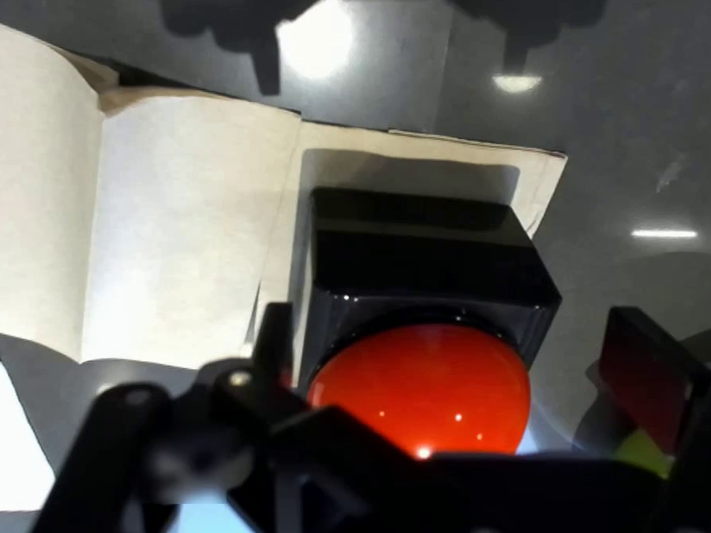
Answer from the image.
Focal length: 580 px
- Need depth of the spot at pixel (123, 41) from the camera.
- About 8.6 inches.
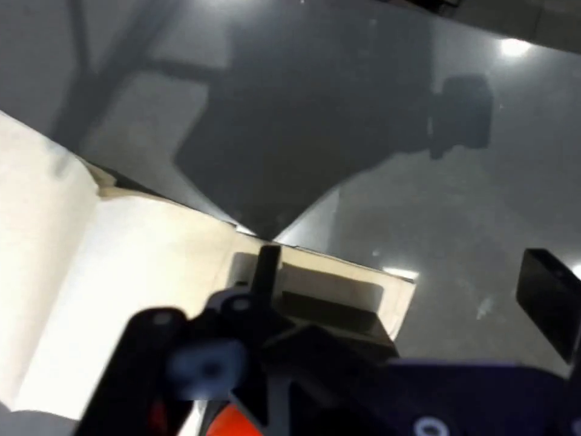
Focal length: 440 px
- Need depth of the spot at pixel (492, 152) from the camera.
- About 10.6 inches.
